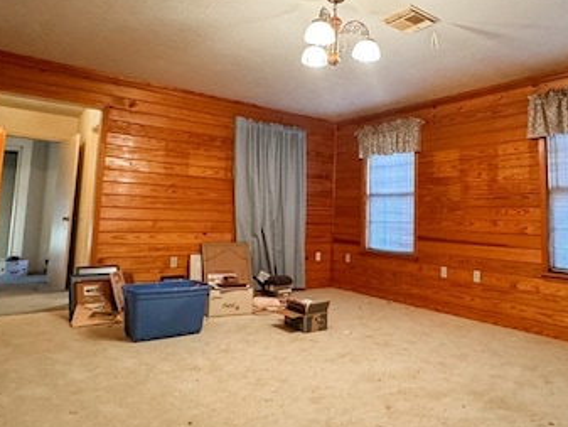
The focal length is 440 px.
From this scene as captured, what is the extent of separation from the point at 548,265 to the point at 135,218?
3.90 meters

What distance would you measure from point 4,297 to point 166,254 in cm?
188

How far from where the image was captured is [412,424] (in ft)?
6.64

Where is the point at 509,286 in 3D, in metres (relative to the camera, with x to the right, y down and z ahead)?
(2.07, 0.65, 3.81)

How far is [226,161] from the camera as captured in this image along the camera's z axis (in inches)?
202

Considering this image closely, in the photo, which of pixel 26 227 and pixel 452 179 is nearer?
pixel 452 179

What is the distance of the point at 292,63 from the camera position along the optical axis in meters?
3.72

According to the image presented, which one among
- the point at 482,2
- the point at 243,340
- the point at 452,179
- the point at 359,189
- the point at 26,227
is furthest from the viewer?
the point at 26,227

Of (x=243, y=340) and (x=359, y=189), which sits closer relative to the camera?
(x=243, y=340)

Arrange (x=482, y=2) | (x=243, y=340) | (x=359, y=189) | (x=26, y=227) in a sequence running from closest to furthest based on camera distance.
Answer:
(x=482, y=2) → (x=243, y=340) → (x=359, y=189) → (x=26, y=227)

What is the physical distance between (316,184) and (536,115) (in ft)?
9.50

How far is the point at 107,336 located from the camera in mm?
3597

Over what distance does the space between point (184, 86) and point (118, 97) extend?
2.09ft

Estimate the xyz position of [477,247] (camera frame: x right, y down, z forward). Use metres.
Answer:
(1.92, 0.32, 4.12)

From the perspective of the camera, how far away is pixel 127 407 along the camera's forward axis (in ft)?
7.55

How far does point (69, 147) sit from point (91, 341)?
355 centimetres

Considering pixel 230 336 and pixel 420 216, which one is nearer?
pixel 230 336

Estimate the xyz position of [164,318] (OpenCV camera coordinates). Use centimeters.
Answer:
(-86, 76, 351)

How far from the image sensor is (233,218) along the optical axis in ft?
16.9

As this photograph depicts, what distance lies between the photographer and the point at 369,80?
4050mm

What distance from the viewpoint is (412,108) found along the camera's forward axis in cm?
484

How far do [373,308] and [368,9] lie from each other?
302cm

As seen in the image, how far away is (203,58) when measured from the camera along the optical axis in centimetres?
375
